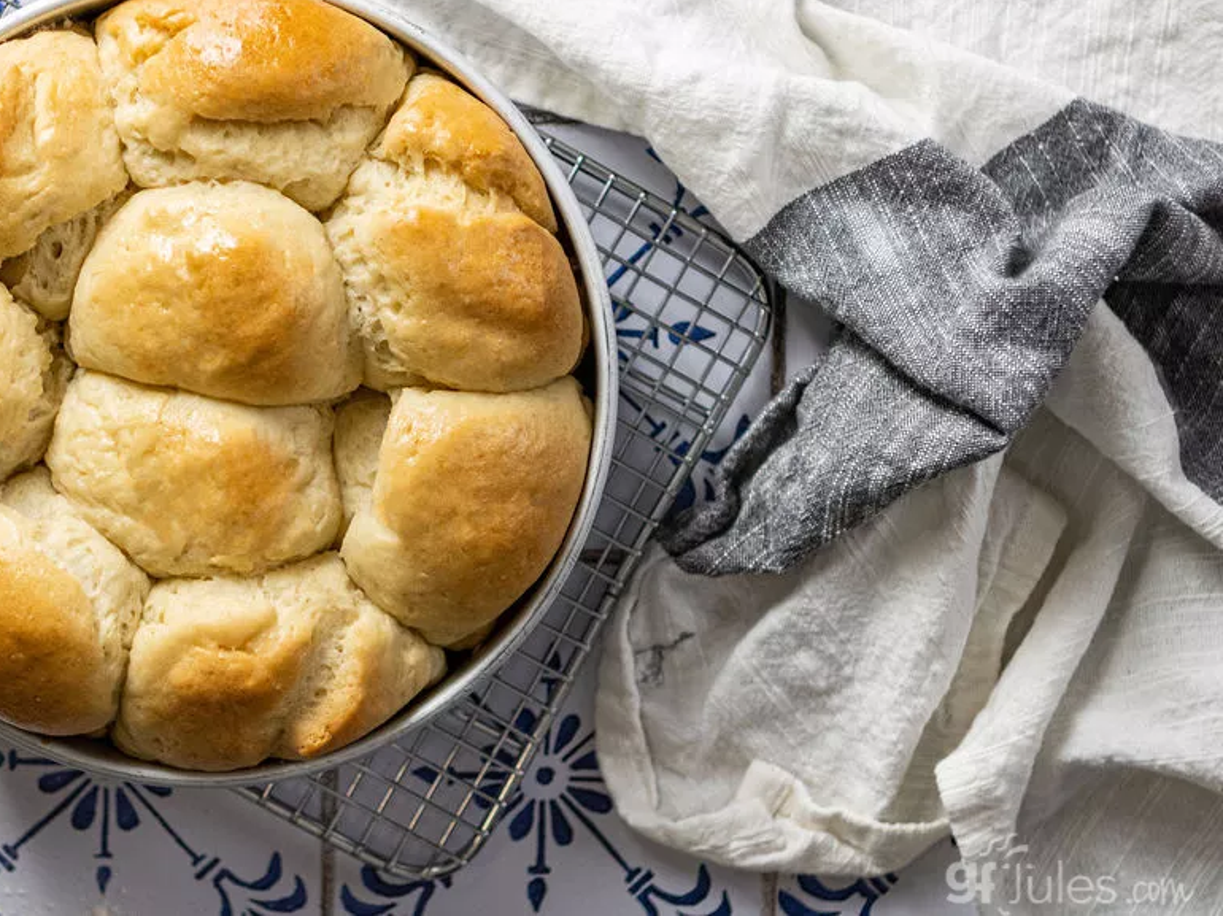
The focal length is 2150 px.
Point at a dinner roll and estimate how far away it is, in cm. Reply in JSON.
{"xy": [266, 669], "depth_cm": 57.6}
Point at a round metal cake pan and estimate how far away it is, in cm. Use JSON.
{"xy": [588, 370], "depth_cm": 63.4}
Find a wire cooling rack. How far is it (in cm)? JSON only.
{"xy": [653, 319], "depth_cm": 67.1}
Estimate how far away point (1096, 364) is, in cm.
65.4
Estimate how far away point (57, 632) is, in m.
0.57
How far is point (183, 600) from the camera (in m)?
0.58
